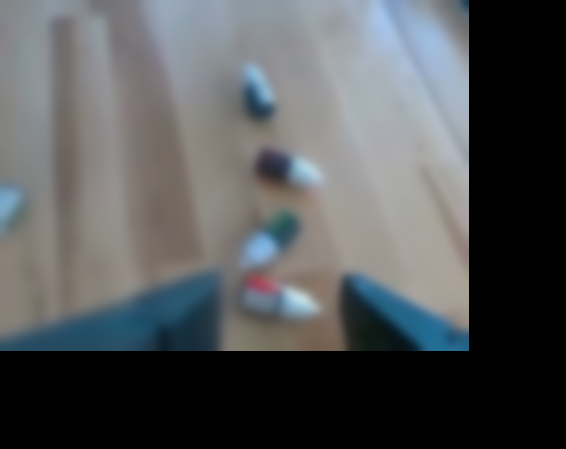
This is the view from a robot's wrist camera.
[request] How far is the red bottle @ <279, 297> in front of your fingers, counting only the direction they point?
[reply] ~0.129 m.
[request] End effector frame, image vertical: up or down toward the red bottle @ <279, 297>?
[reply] Down.
